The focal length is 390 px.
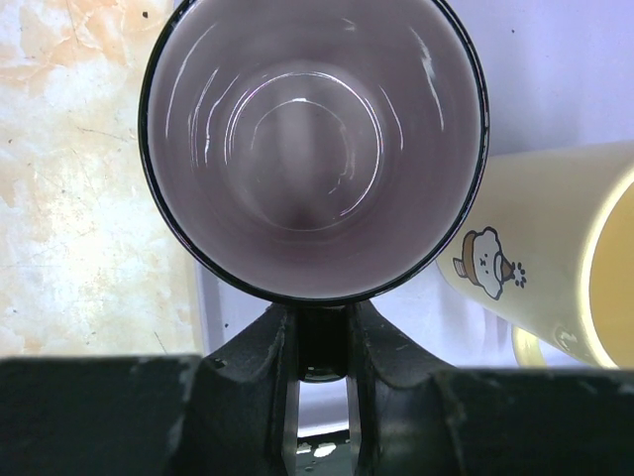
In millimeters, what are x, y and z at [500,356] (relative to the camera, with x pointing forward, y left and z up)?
(217, -101, -67)

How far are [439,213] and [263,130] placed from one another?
6.8 cm

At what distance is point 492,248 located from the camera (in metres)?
0.145

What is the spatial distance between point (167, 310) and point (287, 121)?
0.108 m

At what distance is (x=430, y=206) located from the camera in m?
0.109

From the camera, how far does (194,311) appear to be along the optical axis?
18.6 cm

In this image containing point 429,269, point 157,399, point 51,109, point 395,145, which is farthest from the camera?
point 429,269

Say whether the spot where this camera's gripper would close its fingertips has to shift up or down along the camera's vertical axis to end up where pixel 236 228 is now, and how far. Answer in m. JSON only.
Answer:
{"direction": "up", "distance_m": 0.022}

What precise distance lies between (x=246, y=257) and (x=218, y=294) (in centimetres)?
8.9

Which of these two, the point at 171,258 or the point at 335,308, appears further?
the point at 171,258

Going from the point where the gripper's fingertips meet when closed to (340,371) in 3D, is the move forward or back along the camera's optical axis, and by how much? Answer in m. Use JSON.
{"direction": "back", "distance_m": 0.028}

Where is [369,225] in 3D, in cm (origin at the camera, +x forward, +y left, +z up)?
(12.9, -1.6, 0.4)

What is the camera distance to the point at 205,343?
0.189 m

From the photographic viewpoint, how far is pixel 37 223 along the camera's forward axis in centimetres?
16.9

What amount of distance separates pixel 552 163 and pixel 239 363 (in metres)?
0.127

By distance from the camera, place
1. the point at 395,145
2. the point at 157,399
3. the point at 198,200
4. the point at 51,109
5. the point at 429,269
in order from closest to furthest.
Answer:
the point at 157,399
the point at 198,200
the point at 395,145
the point at 51,109
the point at 429,269

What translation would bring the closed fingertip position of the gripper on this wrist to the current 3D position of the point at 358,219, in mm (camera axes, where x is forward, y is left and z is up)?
(-13, -12, 26)

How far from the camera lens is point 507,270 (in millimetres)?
137

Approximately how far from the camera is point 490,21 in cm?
18.8

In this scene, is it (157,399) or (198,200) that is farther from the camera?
(198,200)

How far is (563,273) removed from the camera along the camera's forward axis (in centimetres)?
11.3

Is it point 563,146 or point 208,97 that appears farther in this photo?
point 563,146

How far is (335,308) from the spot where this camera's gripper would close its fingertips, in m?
0.031

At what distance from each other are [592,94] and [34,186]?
277mm

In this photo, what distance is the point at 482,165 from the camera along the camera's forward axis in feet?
0.322

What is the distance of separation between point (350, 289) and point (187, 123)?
62 millimetres

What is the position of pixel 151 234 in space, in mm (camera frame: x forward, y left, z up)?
(178, 79, 2)
